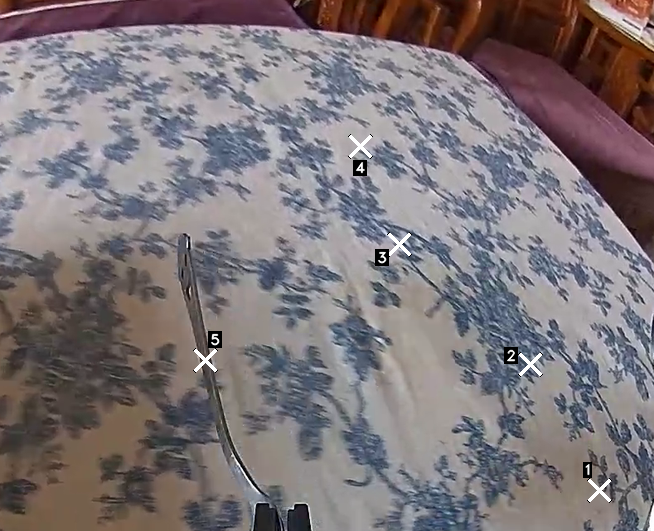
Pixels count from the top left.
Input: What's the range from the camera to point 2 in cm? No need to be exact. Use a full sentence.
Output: Along the camera's viewing axis, point 2 is 27cm out.
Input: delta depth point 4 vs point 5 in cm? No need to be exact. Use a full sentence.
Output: The extra depth of point 4 over point 5 is 17cm.
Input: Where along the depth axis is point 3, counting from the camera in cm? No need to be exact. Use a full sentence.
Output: The camera's distance to point 3 comes out to 31cm.
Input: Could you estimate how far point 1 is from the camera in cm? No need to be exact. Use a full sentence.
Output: Judging by eye, point 1 is 22cm from the camera.
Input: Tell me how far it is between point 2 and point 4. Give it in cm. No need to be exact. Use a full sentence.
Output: The 3D distance between point 2 and point 4 comes to 21cm.
